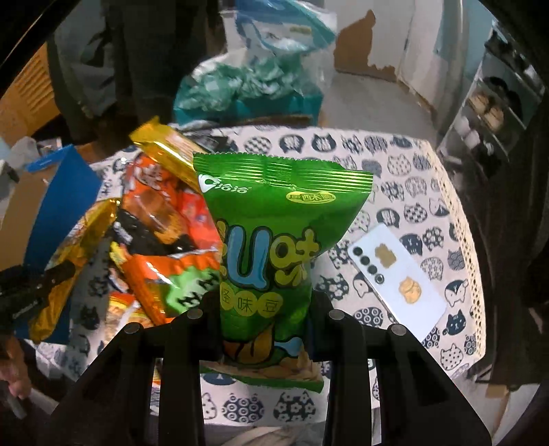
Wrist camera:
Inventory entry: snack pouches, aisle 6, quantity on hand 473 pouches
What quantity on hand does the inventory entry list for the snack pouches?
473 pouches
At what distance from the camera does point (x=402, y=267) appear?
about 22.5 cm
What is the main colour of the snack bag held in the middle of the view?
The snack bag is mainly green.
How much distance separates the camera from the white phone at (x=397, y=277)?
about 21.9 cm
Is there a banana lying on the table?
No, there is no banana on the table.
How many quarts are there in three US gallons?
There are 12 quarts in three US gallons.
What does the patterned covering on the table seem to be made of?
Fabric, or something like it
